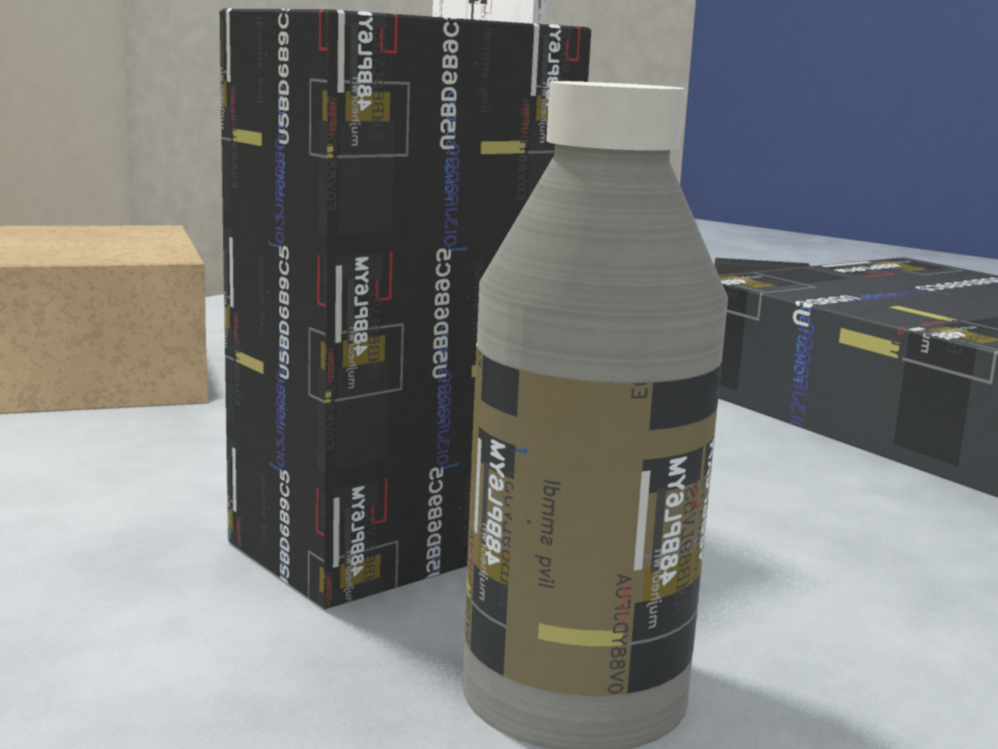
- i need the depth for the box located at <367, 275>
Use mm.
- Relative to the camera, the box located at <367, 275> sits at a depth of 322 mm.
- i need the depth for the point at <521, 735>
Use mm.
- Relative to the camera, the point at <521, 735> sits at a depth of 279 mm.
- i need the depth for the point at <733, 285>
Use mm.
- Relative to the camera, the point at <733, 285> sits at a depth of 556 mm.
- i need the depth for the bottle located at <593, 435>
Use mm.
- Relative to the camera, the bottle located at <593, 435> sits at a depth of 256 mm.
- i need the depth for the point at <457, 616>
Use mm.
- Relative to the camera, the point at <457, 616> sits at a depth of 340 mm.
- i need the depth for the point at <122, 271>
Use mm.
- Relative to the camera, the point at <122, 271> sits at a depth of 499 mm.
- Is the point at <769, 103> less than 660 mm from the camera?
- no
